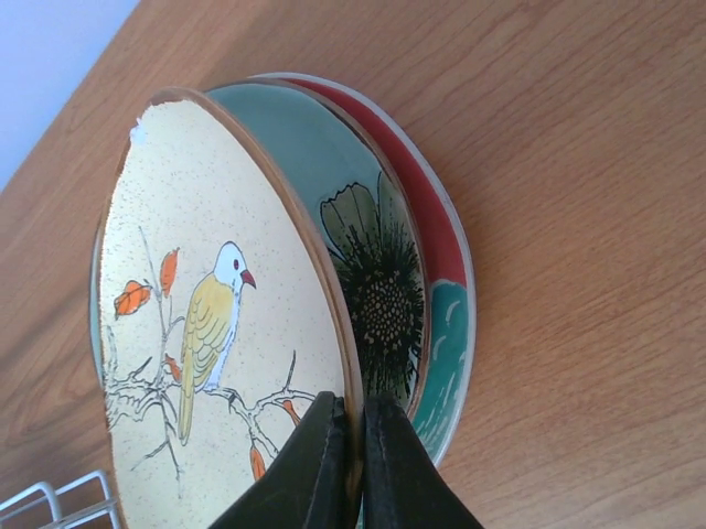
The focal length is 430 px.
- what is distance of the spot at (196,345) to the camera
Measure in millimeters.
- 177 millimeters
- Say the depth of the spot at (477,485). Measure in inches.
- 6.7 inches
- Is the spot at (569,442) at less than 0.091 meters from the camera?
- nope
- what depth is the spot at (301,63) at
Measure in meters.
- 0.220 meters
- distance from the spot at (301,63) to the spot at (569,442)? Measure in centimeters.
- 20.8 centimeters
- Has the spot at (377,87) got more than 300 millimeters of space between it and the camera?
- nope
